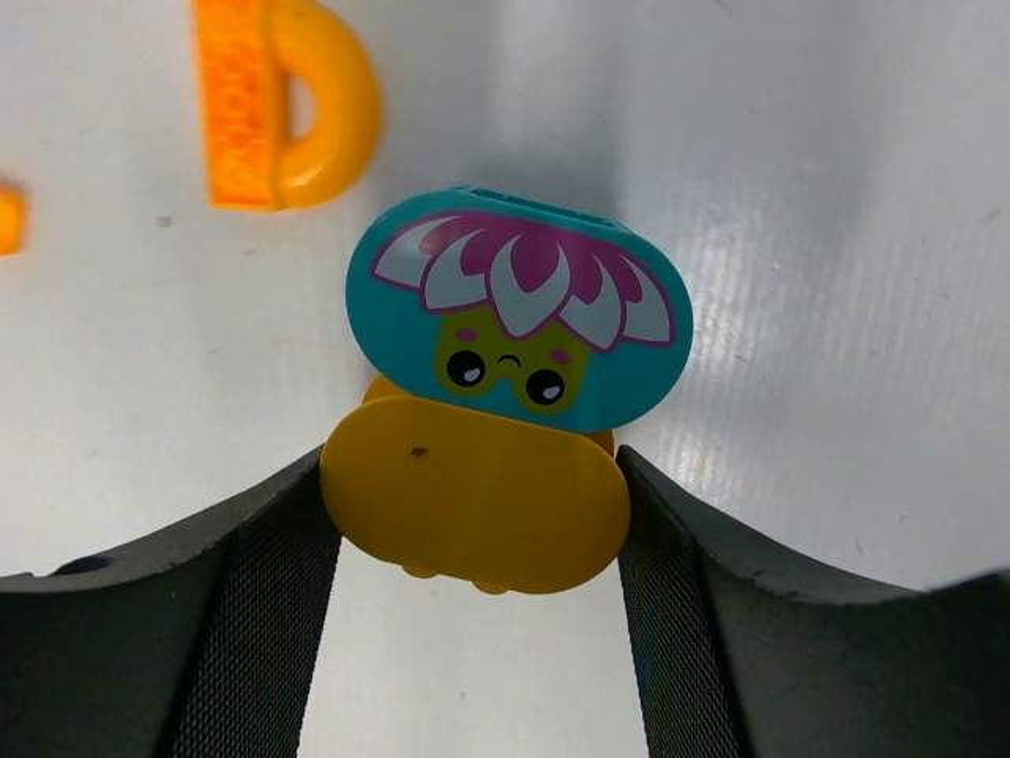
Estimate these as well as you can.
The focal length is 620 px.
### Actual length of the yellow oval lego at 490,501, please. I need it in mm. Tell me briefly.
That's around 62mm.

